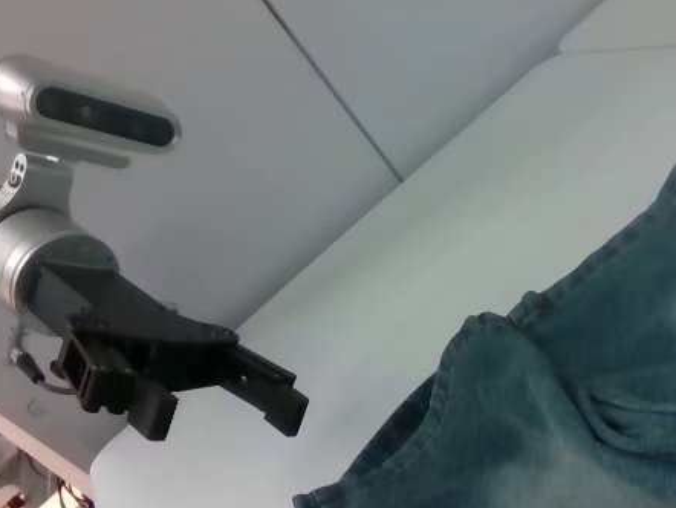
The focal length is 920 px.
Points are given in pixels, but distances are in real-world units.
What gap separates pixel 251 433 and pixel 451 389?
0.218 metres

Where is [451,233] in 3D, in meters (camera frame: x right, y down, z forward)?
(0.092, -0.017, 0.740)

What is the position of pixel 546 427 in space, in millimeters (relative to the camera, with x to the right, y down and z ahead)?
(104, 86, 454)

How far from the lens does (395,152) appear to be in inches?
35.95

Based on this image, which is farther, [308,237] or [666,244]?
[308,237]

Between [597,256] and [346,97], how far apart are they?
40.3 centimetres

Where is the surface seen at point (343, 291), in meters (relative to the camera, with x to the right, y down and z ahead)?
(0.005, 0.032, 0.789)

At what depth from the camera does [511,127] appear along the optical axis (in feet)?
2.737

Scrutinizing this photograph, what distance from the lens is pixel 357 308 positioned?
74.6 centimetres

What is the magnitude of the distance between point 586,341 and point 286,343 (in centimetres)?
33.9

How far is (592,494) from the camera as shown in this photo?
1.341 ft

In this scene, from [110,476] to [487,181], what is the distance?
15.99 inches

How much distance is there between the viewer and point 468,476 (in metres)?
0.477

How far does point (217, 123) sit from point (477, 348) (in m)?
0.419

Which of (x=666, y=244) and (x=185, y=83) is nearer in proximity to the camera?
(x=666, y=244)

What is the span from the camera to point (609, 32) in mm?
860

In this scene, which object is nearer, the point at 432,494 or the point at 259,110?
the point at 432,494

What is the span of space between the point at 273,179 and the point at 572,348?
0.441 metres

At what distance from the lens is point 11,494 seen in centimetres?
310.7

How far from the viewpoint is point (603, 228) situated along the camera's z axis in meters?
0.586

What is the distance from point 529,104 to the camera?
85.1cm
